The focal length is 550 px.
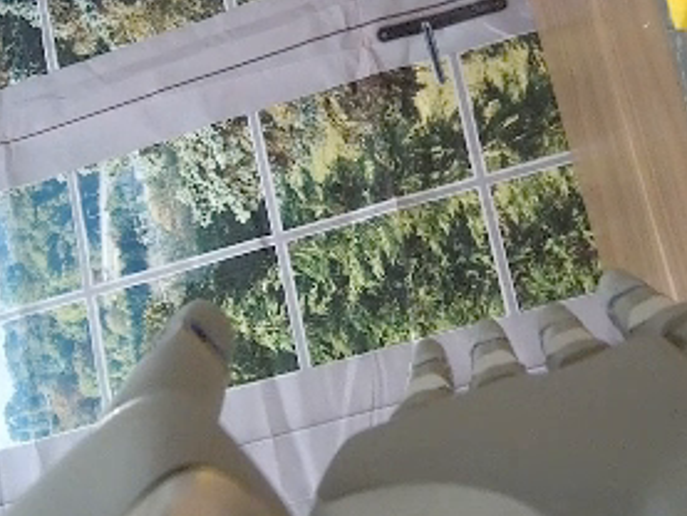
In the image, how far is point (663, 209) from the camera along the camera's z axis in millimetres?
293

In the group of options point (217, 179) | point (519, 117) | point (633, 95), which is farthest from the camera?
point (217, 179)

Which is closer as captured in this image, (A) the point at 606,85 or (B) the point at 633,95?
(B) the point at 633,95

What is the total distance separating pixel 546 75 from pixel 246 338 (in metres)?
0.358

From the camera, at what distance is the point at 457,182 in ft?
1.641

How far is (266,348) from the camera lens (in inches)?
20.82

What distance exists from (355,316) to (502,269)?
0.140m

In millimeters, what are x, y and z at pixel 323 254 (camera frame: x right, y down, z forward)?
(-16, -4, 522)

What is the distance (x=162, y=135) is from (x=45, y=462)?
1.015 ft

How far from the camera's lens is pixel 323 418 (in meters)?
0.516

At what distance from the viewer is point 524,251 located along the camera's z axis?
1.601 feet

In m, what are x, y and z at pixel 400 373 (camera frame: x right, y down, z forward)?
(0.054, 0.096, 0.505)

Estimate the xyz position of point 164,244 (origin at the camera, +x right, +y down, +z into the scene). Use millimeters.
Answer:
(-170, -13, 555)

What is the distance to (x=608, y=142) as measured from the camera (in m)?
0.364

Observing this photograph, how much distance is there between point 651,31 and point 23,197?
0.581 meters

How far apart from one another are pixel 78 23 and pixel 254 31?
7.51 inches

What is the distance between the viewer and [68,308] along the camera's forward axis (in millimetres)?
573

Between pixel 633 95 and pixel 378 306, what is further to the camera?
pixel 378 306

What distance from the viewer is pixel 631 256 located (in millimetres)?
377

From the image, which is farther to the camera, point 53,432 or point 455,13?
point 53,432

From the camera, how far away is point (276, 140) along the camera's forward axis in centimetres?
53.4

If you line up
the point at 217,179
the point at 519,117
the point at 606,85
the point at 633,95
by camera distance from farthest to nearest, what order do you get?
1. the point at 217,179
2. the point at 519,117
3. the point at 606,85
4. the point at 633,95

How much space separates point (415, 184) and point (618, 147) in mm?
199
